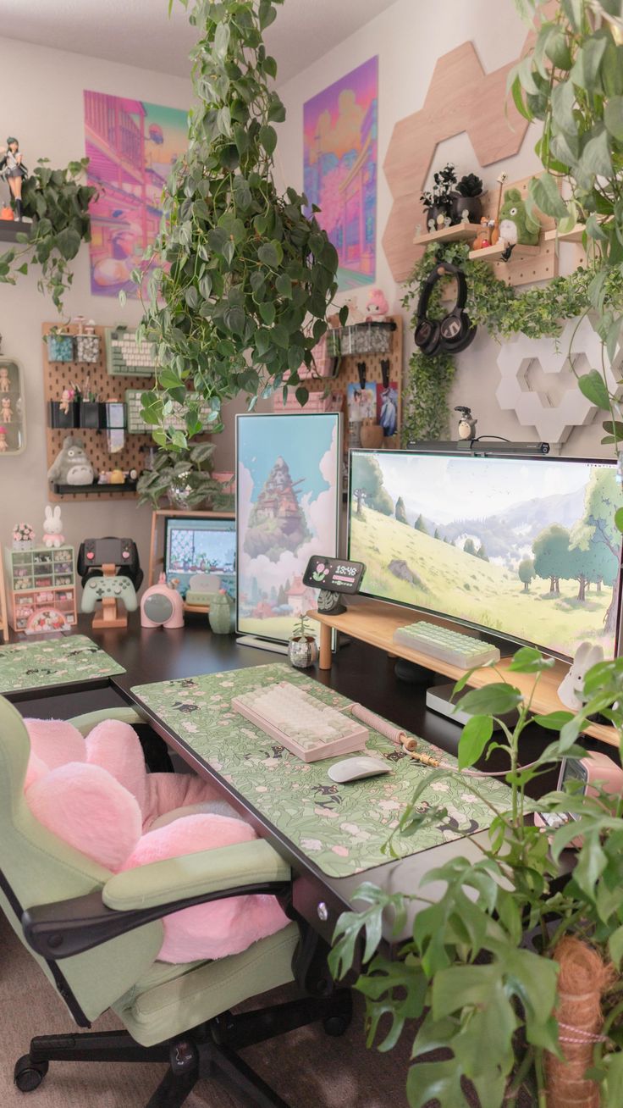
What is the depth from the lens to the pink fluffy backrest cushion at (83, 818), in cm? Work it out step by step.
Edge pixels: (28, 768), (137, 843)
True span parallel to the image plane ≈ 19.7 cm
Span in the image = √((137 − 28)² + (843 − 768)²) = 132 px
Focal length ≈ 790 px
Distance = focal length × true span / span in the image = 790 × 19.7 / 132 = 117.9 cm
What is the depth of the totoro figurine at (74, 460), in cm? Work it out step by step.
Edge pixels: (71, 435), (71, 486)
True span parallel to the image plane ≈ 19.7 cm
Span in the image = 486 − 435 = 51 px
Distance = focal length × true span / span in the image = 790 × 19.7 / 51 = 305.2 cm
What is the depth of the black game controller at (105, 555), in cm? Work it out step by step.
Edge pixels: (76, 570), (142, 570)
True span parallel to the image plane ≈ 21.0 cm
Span in the image = 142 − 76 = 66 px
Distance = focal length × true span / span in the image = 790 × 21.0 / 66 = 251.4 cm
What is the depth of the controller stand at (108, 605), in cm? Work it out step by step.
Edge pixels: (109, 563), (109, 630)
True span parallel to the image plane ≈ 20.7 cm
Span in the image = 630 − 563 = 67 px
Distance = focal length × true span / span in the image = 790 × 20.7 / 67 = 244.1 cm
